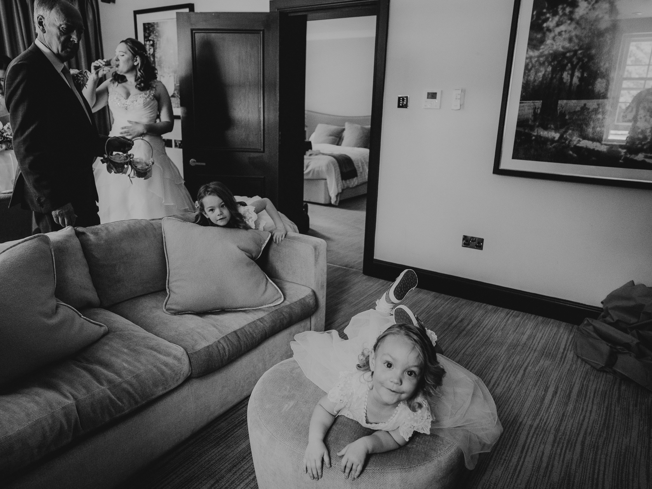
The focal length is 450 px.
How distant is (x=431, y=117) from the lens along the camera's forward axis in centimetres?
316

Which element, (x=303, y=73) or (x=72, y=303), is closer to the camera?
(x=72, y=303)

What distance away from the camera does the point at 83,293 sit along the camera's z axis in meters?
1.82

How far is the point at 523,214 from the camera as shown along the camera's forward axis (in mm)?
2985

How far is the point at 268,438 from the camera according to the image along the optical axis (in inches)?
52.7

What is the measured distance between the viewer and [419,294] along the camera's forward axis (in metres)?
3.36

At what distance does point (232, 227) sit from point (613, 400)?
1.99 meters

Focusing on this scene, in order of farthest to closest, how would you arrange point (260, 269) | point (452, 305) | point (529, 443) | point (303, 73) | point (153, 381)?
point (303, 73) > point (452, 305) > point (260, 269) > point (529, 443) > point (153, 381)

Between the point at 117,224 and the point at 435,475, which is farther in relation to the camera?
the point at 117,224

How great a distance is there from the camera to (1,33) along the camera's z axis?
168 inches

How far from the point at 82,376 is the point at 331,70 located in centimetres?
802

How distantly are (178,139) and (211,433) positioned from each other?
3531 mm

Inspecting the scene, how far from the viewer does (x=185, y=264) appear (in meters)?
1.98

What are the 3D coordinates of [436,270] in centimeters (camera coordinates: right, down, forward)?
(83, 19, 340)

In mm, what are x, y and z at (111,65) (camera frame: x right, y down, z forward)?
(-1493, -1246, 3098)

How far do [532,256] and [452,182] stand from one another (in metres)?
0.72

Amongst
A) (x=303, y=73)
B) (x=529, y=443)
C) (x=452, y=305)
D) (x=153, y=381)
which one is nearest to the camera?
(x=153, y=381)

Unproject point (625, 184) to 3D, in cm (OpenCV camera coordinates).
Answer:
(171, -35, 262)

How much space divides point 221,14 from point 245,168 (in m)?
1.19

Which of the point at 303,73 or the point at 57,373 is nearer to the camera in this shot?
the point at 57,373

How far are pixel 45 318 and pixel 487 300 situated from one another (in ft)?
8.91

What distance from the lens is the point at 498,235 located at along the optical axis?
10.2 feet

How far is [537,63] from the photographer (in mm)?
2742
